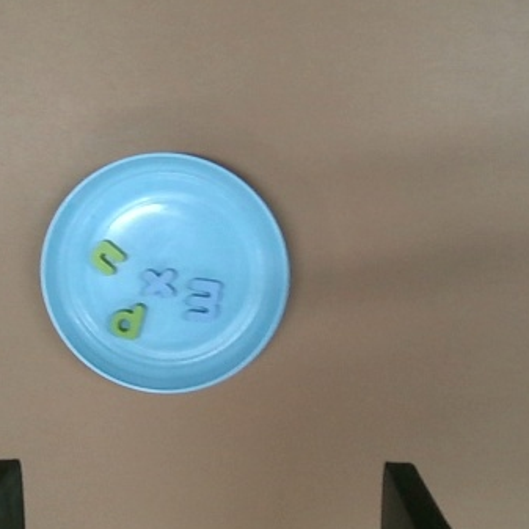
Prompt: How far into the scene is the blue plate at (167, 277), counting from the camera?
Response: Roughly 51.2 centimetres.

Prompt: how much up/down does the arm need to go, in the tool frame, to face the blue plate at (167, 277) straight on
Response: Target offset 2.3 centimetres up.

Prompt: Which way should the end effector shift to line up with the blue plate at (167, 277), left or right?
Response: Hmm, left.

